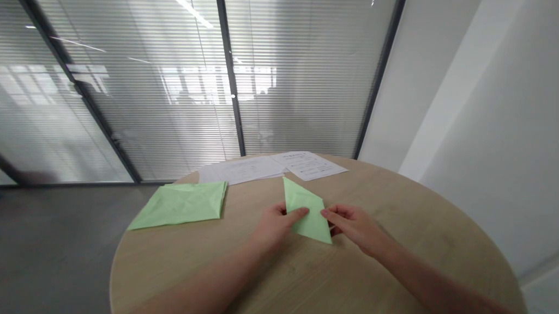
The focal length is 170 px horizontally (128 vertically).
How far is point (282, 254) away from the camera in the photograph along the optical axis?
327mm

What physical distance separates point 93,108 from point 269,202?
176.7 cm

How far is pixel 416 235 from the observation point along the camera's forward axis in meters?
0.370

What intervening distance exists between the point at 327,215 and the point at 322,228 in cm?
3.3

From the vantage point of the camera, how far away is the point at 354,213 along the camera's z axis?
0.310 metres

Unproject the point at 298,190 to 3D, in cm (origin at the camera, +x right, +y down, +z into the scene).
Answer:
(3.9, 9.3, 36.0)

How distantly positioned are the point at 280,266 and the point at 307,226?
0.103 m

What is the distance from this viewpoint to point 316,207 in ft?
1.113

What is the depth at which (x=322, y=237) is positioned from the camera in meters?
0.314

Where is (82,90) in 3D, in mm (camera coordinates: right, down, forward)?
(-1418, -642, 1293)

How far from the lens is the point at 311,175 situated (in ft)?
2.123

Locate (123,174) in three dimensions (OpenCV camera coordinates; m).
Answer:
(-1.598, 0.238, 1.790)

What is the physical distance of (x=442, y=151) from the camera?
1.059m

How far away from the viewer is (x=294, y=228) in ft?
1.095

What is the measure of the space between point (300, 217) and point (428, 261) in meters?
0.250

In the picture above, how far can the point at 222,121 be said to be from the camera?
13.120 ft
